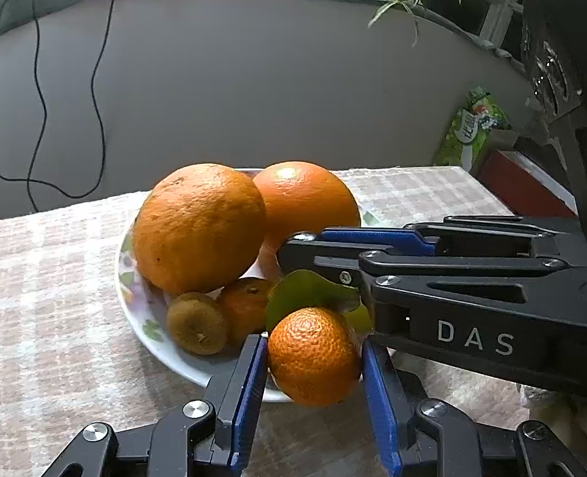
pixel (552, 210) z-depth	64.1 cm
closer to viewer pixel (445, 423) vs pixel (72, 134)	Pixel (445, 423)
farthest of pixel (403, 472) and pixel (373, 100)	Pixel (373, 100)
